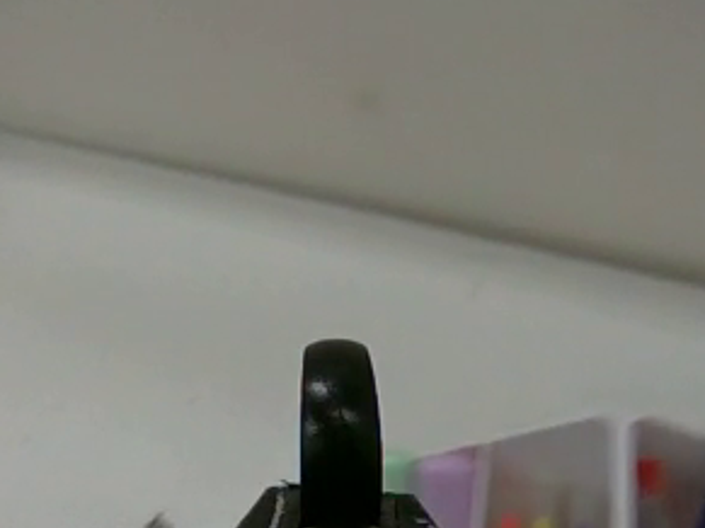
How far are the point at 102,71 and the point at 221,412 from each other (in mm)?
280

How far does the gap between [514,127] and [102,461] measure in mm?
294

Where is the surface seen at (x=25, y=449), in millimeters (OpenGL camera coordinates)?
(-188, -106, -537)

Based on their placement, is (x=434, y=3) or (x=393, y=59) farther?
(x=393, y=59)

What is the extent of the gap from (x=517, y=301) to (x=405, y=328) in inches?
2.62

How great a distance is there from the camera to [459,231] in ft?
2.01

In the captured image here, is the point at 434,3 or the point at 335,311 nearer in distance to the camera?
the point at 434,3

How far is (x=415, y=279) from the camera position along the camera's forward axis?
58.4 cm

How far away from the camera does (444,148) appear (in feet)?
1.89

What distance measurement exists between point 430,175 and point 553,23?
137 mm

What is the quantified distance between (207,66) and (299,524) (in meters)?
0.53

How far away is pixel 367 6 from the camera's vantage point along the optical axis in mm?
534

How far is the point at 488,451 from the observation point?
1.152 ft

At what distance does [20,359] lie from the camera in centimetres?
59.1

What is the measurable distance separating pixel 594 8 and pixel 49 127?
451 millimetres

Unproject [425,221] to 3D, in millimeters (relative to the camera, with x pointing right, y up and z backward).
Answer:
(46, 26, -623)

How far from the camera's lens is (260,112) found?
2.067ft

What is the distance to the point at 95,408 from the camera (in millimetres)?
551

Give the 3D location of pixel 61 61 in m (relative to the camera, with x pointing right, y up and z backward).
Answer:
(-0.206, 0.142, -0.692)

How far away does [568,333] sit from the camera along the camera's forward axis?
535 millimetres

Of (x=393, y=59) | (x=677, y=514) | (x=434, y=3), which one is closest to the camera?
(x=677, y=514)

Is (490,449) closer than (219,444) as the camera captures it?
Yes

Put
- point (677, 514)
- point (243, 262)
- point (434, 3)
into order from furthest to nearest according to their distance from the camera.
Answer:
point (243, 262) → point (434, 3) → point (677, 514)
